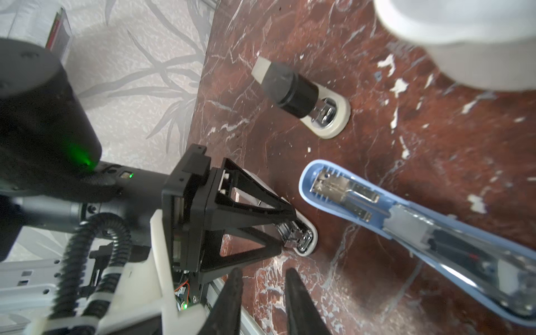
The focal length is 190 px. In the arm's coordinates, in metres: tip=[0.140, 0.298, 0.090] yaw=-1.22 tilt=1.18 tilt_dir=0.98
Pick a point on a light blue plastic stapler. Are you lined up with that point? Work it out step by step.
Light blue plastic stapler: pixel (377, 208)
Spot straight below the gripper: (348, 267)
Error right in the image ≈ 0.036 m
Error up in the image ≈ 0.032 m
Image right, in the arm's axes = (cos(yaw), sin(yaw)) = (cos(-1.22), sin(-1.22)) = (0.344, -0.939)
Image up, in the arm's axes = (-sin(yaw), cos(yaw)) = (0.939, 0.344)
Move = error right * image right + error up * image up = 0.036 * (0.344, -0.939) + 0.032 * (0.939, 0.344) = (0.042, -0.023) m
New position = tip + move = (0.140, 0.298) + (0.042, -0.023) = (0.182, 0.275) m
Length of the move = sqrt(0.042^2 + (-0.023)^2) = 0.048 m
Lined up (within 0.02 m)? 0.048 >= 0.02, so no
